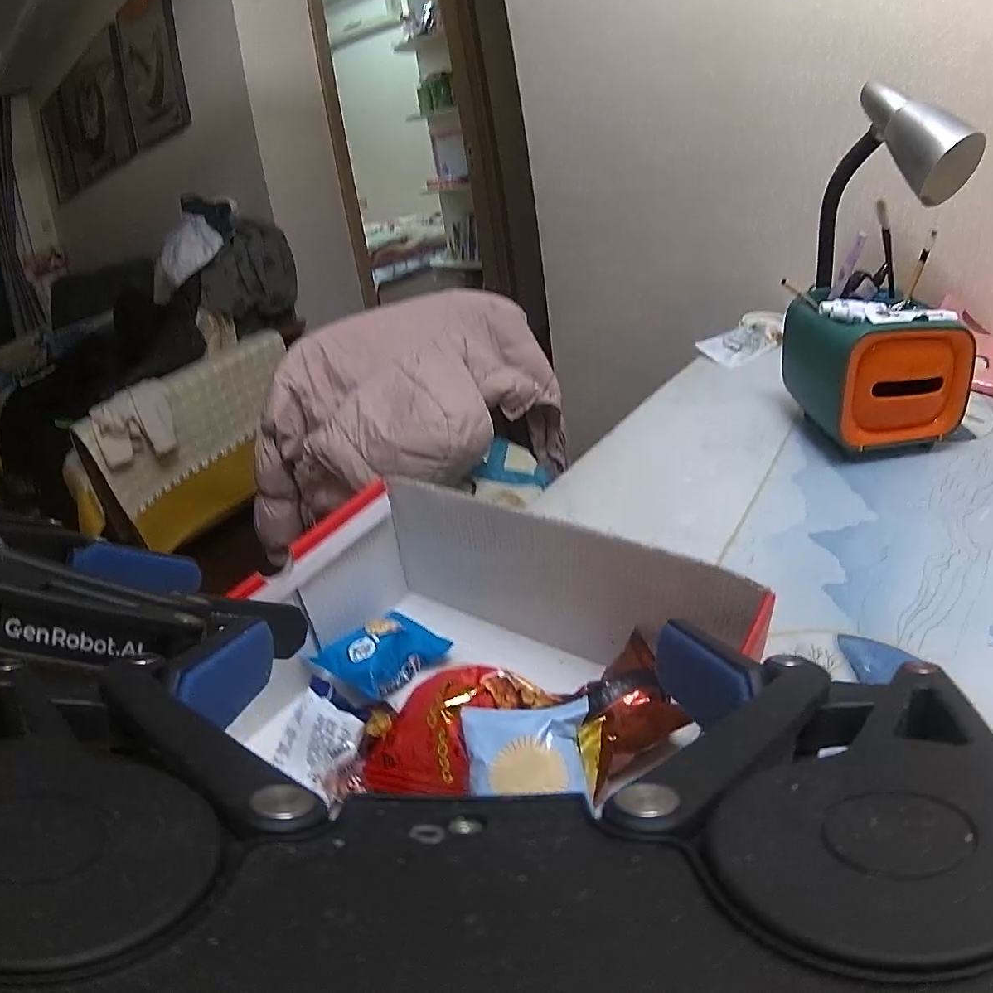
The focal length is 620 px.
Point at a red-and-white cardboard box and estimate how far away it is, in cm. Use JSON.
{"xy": [547, 563], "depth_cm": 38.9}
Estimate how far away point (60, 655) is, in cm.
11.4
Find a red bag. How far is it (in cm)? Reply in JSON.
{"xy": [431, 729], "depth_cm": 30.5}
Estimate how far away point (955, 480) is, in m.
0.494
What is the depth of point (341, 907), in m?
0.043
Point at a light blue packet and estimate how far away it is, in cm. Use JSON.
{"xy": [522, 753], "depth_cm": 25.9}
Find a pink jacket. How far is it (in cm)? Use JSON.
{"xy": [398, 397], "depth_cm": 103.0}
